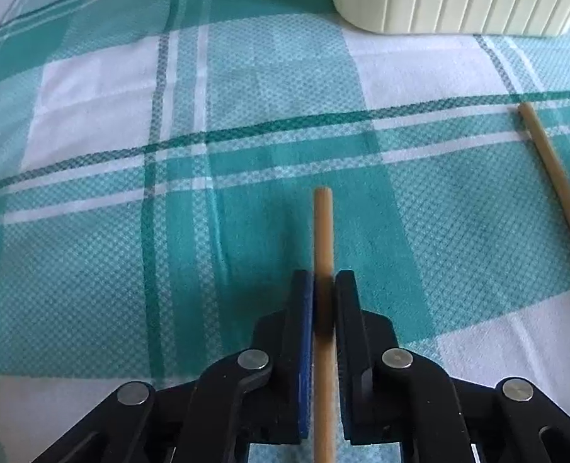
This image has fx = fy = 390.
**Distance of the chopstick at pixel (323, 246) from camera < 10 cm? Answer in JSON.**
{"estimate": false}

**Is the spot at pixel (278, 9) nearer the camera than the checked tablecloth at pixel (102, 158), or is it the reverse? Answer in JSON.**
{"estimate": "checked tablecloth at pixel (102, 158)"}

**Going by depth from the camera, is the spot at pixel (267, 379) the nearer one relative to the spot at pixel (36, 34)? Answer in JSON.**
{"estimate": true}

**In this image, is the spot at pixel (258, 101) over 20 cm away from the camera? Answer in JSON.**
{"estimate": false}

**Find the depth of the spot at pixel (502, 5). Answer in cm. Answer in JSON.**
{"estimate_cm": 15.8}

